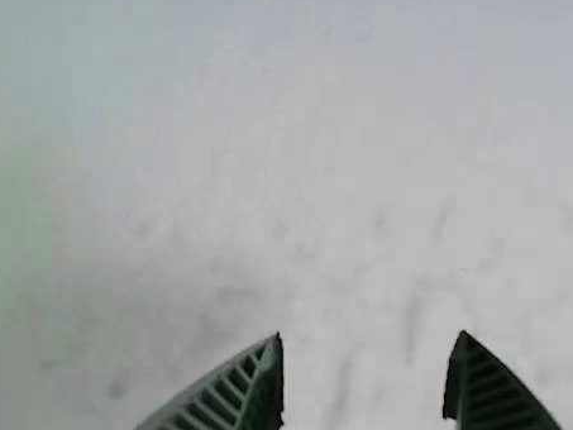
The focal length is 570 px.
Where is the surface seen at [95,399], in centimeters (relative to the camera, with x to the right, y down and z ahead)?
(-5.9, 5.7, 17.9)

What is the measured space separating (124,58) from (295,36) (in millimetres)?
66

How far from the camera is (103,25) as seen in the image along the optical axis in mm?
229

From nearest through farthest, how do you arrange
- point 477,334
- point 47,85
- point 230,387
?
point 230,387, point 477,334, point 47,85

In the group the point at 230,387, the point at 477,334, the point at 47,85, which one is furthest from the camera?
the point at 47,85

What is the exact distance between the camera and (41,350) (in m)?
0.18

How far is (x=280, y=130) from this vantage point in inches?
8.43

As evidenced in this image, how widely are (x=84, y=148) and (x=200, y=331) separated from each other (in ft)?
0.26

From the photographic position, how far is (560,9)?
0.23 meters

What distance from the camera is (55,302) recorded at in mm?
190

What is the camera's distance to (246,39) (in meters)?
0.23

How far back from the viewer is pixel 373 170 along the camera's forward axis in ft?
0.69

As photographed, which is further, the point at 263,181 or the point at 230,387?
the point at 263,181

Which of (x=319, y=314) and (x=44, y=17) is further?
(x=44, y=17)

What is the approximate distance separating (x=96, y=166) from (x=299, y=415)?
11.1 centimetres

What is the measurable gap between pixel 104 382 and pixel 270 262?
65 millimetres

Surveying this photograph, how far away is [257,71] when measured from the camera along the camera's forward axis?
0.22 metres

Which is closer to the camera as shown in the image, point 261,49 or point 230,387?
point 230,387

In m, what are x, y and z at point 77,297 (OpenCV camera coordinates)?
(-0.069, 0.027, 0.191)

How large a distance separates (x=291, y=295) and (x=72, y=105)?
0.11 m

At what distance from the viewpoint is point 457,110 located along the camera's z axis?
0.717 ft

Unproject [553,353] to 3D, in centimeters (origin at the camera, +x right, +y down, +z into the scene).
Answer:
(8.9, 4.6, 18.8)

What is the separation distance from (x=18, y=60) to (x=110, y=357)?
0.391 ft
